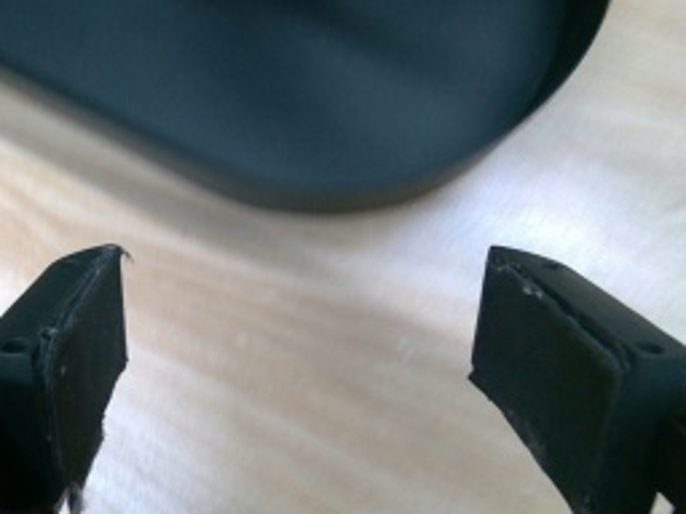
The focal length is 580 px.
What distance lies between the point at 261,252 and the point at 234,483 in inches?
2.58

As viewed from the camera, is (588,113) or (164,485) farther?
(588,113)

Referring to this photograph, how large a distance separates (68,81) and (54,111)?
0.010m

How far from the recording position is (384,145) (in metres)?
0.176

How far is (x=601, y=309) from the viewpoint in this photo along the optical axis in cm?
8.4

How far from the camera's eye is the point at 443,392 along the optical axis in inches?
6.64

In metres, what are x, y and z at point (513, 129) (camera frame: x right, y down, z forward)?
(0.047, -0.036, 0.174)

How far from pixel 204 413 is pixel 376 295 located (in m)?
0.059

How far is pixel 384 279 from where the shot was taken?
0.172 meters

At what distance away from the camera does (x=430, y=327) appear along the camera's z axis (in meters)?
0.171

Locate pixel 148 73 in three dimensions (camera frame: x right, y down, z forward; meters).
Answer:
(-0.060, -0.057, 0.173)

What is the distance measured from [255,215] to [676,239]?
12.1 cm

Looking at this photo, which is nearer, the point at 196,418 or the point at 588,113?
the point at 196,418

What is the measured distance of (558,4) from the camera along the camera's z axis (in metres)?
0.189

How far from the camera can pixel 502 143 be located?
0.595 feet

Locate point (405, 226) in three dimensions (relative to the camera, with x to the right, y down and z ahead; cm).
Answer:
(1.8, -0.9, 17.5)

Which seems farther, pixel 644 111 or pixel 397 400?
pixel 644 111

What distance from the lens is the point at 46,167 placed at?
0.167 meters

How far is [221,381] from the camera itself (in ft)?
0.533

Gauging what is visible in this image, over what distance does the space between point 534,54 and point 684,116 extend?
4.7 centimetres

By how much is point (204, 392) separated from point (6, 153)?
0.096 meters
